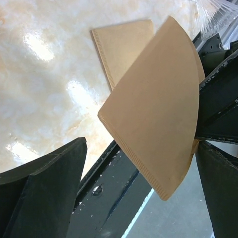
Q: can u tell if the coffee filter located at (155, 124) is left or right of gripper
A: right
